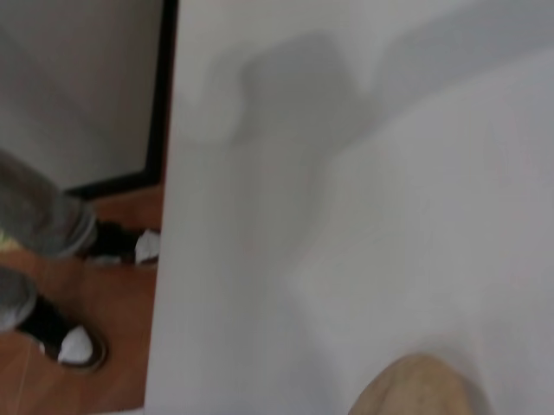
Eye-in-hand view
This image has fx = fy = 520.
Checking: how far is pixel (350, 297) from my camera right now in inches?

11.6 inches.

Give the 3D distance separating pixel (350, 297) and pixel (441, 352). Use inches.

2.2 inches.

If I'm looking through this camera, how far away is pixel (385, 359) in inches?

10.7 inches.

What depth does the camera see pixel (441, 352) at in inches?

10.3 inches.

